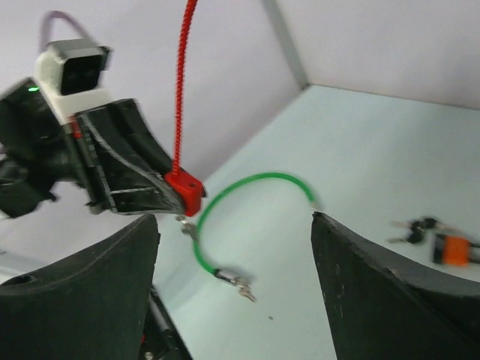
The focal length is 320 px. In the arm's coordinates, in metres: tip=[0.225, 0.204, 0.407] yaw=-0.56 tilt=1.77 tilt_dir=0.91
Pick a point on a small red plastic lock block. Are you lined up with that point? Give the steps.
Small red plastic lock block: at (183, 183)
Spot straight below the gripper: below the image
Error right in the image ≈ -0.070 m
Error up in the image ≈ 0.110 m
Image right, in the arm's axes = (cos(yaw), sin(yaw)) = (cos(-0.56), sin(-0.56)) = (0.847, -0.531)
Image up, in the arm's axes = (-sin(yaw), cos(yaw)) = (0.531, 0.847)
Move = error right × image right + error up × image up = -0.070 × (0.847, -0.531) + 0.110 × (0.531, 0.847) = (-0.001, 0.130) m
Target = tip + move = (0.225, 0.204) + (-0.001, 0.130) = (0.224, 0.334) m
Length of the move = √((-0.001)² + 0.130²) = 0.130 m
Lined up (within 0.02 m)? 0.130 ≥ 0.02, so no
